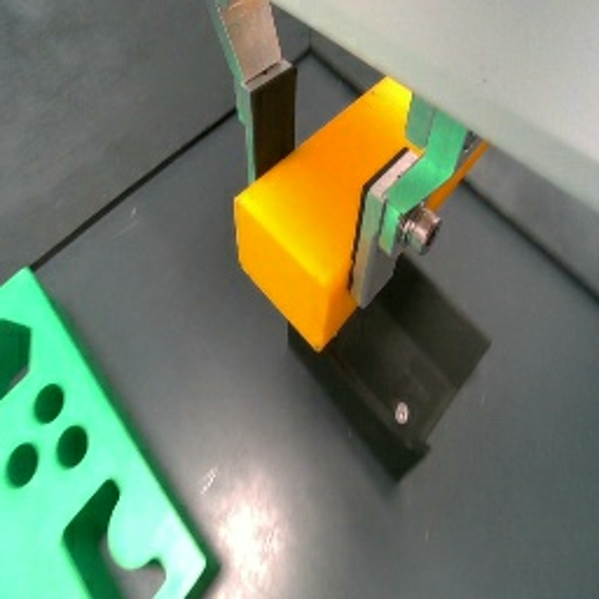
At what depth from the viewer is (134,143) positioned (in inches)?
14.68

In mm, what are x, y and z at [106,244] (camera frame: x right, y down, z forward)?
(-184, -43, 360)

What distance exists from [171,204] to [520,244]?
349 mm

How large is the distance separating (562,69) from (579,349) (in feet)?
1.103

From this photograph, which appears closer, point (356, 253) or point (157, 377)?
point (356, 253)

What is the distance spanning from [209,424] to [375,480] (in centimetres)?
13.4

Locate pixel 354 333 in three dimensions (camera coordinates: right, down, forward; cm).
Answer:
(5.3, 2.0, 31.4)

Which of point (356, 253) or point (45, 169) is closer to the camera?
point (356, 253)

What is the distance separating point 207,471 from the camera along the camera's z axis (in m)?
0.281

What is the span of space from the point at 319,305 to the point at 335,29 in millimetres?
67

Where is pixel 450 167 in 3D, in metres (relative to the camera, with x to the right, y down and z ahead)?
(0.042, -0.027, 0.096)

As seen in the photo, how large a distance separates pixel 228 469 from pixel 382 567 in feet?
0.406

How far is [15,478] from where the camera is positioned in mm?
240

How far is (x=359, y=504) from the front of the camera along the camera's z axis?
271mm

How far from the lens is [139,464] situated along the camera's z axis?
0.235m

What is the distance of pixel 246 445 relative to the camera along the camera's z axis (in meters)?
0.288

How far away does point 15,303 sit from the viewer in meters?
0.280

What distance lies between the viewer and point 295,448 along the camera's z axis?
28.7cm

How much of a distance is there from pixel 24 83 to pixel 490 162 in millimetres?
438

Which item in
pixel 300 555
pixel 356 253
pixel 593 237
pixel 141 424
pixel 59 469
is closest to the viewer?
pixel 356 253

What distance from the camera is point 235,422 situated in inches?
11.62

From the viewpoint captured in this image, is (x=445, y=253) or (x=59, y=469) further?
(x=445, y=253)

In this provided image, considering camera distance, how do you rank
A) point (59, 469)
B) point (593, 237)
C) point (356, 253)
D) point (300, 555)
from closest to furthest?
point (356, 253), point (59, 469), point (300, 555), point (593, 237)
